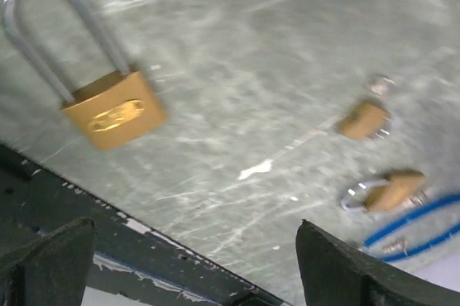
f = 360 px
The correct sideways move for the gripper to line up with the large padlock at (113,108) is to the left.
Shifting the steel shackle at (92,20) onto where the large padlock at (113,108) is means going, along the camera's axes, 0.005 meters right, 0.045 meters down and 0.029 meters forward.
